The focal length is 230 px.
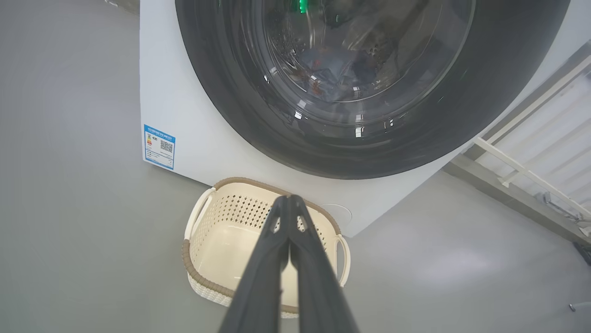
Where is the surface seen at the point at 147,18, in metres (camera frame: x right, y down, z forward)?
(-0.216, -0.208, 0.317)

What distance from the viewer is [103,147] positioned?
1.682ft

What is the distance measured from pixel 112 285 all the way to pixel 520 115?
1761 millimetres

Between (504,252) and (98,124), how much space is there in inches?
61.63

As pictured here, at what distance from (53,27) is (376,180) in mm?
1063

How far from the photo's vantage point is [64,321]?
0.990ft

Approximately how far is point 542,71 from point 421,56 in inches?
6.93

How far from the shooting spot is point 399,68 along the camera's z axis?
1.144 ft

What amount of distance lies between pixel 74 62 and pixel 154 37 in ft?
1.715

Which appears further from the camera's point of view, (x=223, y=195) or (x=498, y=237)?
(x=498, y=237)

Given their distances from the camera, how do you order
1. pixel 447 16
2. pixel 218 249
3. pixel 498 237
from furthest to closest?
pixel 498 237 > pixel 218 249 > pixel 447 16

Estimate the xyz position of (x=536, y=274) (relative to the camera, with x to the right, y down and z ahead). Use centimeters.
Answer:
(109.1, 51.5, 96.3)

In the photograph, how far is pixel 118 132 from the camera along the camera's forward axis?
55.3 centimetres

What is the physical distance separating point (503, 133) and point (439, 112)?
1343mm

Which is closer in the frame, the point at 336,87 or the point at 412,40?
the point at 412,40

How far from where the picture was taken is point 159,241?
435mm

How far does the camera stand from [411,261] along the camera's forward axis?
685 millimetres

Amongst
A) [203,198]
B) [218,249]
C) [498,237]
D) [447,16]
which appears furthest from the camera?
[498,237]

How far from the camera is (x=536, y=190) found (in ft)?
4.700

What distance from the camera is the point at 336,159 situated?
1.263 ft

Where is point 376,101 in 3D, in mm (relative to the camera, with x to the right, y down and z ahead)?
(135, -100, 379)

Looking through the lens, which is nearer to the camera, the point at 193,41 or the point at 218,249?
the point at 193,41

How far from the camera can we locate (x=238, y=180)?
44.6 centimetres
